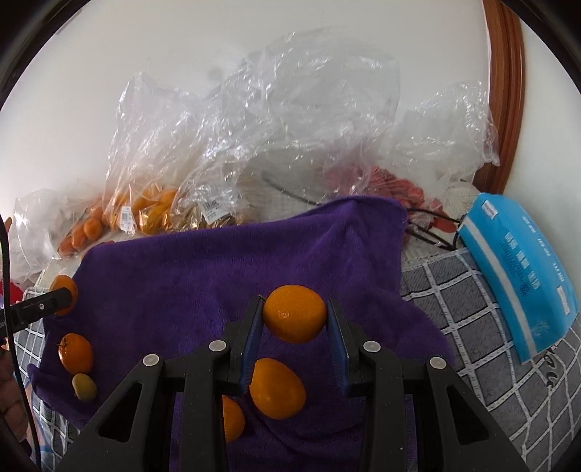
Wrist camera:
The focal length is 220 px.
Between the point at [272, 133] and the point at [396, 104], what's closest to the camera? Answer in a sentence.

Looking at the point at [272, 133] and the point at [396, 104], the camera sits closer to the point at [396, 104].

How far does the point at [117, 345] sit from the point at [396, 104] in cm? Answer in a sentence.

The real-world distance between the point at [396, 104] and the point at [117, 345] is approximately 31.4 centimeters.

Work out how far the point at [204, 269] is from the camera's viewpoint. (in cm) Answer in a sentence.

The range from the camera to the point at [204, 269] is 20.4 centimeters.

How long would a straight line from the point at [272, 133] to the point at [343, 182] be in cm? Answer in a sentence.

The estimated distance from the point at [343, 182] to the point at [272, 133] is 8.3 centimeters.

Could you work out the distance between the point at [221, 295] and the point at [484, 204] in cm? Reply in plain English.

Straight-line distance, the point at [221, 295] to the point at [484, 204]: 25.1 centimeters.

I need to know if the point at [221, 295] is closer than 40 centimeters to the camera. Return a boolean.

true

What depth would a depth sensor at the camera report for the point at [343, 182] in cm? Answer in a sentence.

From where the picture was taken, the point at [343, 182] is about 21.0 centimeters away.

